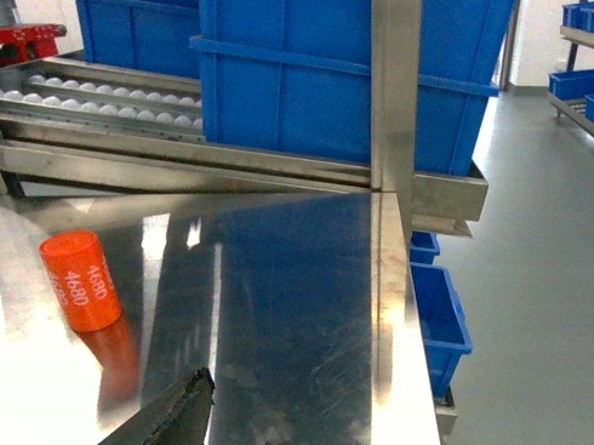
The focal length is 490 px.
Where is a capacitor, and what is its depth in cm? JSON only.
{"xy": [80, 280], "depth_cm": 42.3}
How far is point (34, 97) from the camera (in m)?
0.935
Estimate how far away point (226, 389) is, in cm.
38.6
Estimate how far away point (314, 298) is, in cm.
50.0
